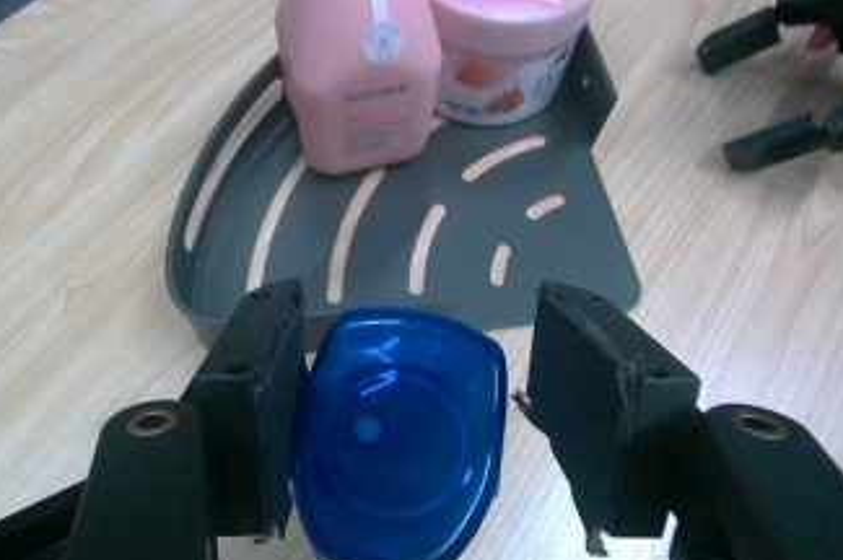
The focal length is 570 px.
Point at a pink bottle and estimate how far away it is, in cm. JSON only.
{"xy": [359, 42], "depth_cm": 23.0}
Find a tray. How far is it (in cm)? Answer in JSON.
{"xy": [442, 232], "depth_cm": 29.5}
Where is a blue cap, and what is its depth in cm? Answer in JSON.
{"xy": [400, 423], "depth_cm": 8.6}
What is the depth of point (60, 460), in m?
0.245
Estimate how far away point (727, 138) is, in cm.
32.4
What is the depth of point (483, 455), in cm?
8.0
